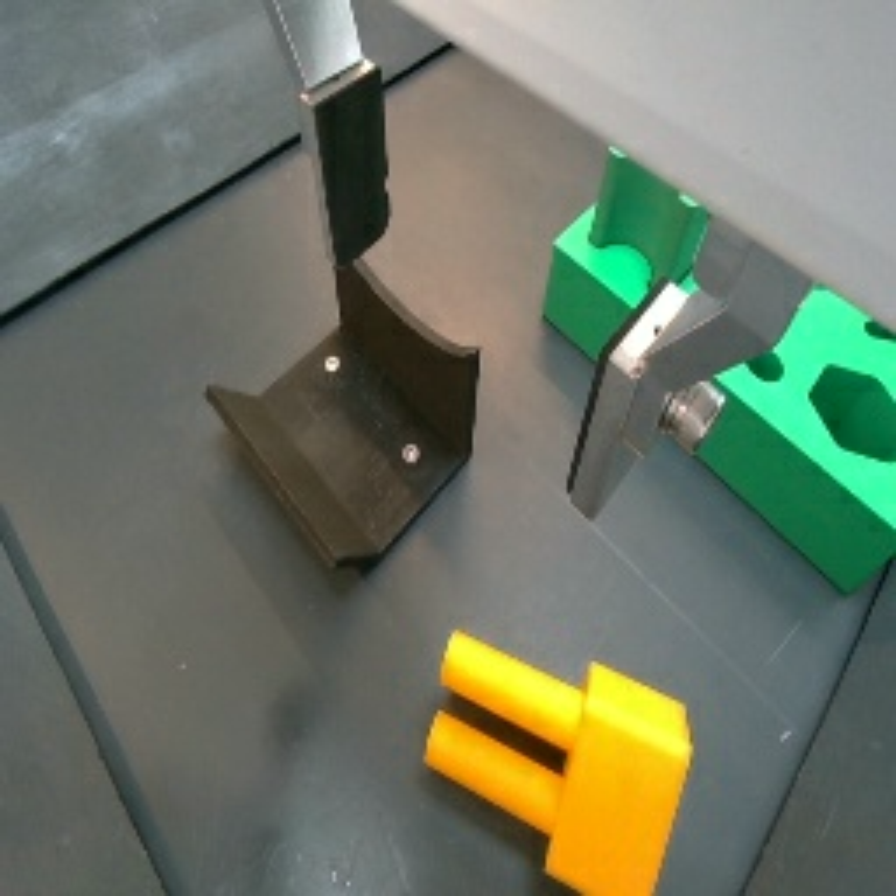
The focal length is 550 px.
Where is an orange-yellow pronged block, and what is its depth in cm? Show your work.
Position in the image: (607, 820)
Opposite edges: (431, 739), (676, 800)
Span in pixels = √((676 − 431)² + (800 − 739)²) = 252 px
True span ≈ 10.1 cm
Depth = focal length × true span / span in pixels = 550 × 10.1 / 252 = 22.0 cm
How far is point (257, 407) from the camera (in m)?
0.34
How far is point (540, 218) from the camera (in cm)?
45.0
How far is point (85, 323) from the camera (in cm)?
38.8
